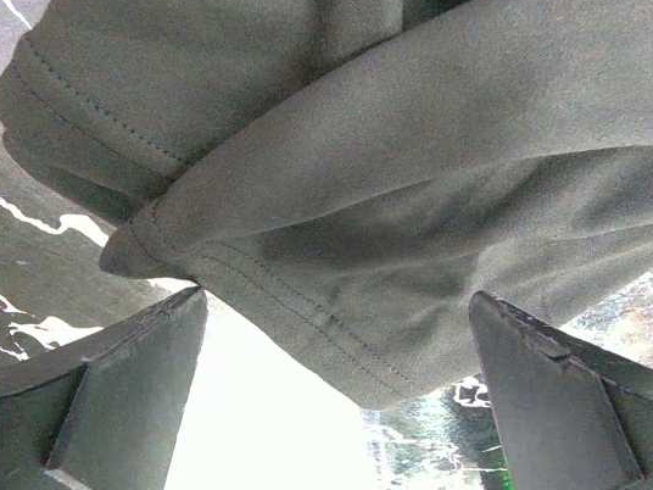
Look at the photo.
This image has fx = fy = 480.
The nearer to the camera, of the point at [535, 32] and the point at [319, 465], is the point at [535, 32].
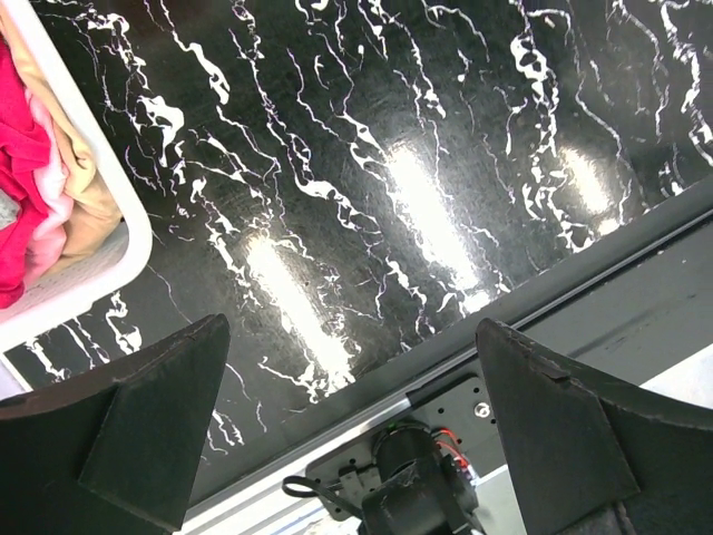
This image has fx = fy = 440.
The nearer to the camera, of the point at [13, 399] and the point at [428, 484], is the point at [13, 399].
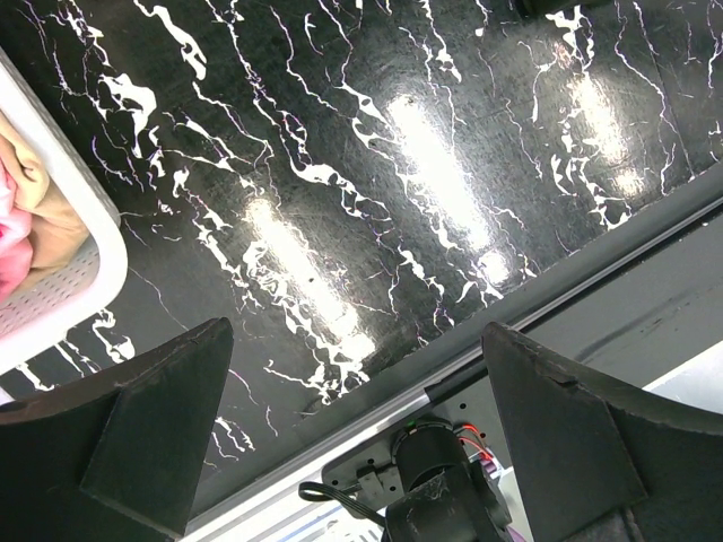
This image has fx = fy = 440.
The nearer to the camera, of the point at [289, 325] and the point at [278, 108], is the point at [278, 108].
